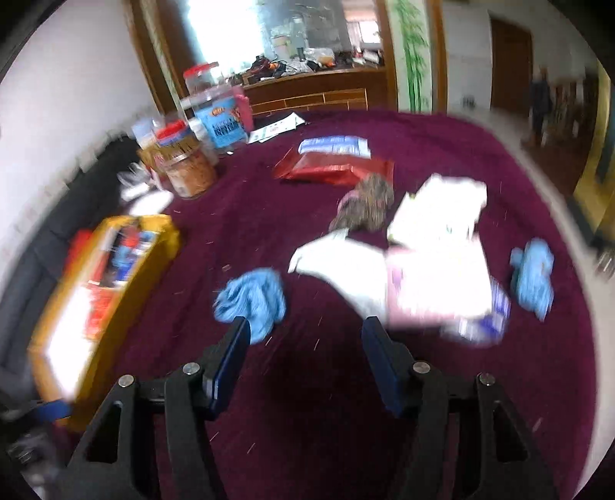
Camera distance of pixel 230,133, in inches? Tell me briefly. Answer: Somewhere near 18.0 in.
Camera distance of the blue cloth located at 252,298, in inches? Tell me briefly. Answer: Somewhere near 7.4 in.
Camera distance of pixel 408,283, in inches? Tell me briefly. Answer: Somewhere near 5.9 in.
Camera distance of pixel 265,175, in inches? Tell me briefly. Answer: Somewhere near 15.0 in.
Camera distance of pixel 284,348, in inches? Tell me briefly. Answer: Somewhere near 7.4 in.
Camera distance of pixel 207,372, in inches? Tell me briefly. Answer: Somewhere near 2.8 in.
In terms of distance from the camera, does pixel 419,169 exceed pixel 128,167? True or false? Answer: false
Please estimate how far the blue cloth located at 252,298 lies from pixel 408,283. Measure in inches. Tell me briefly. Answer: roughly 4.8 in
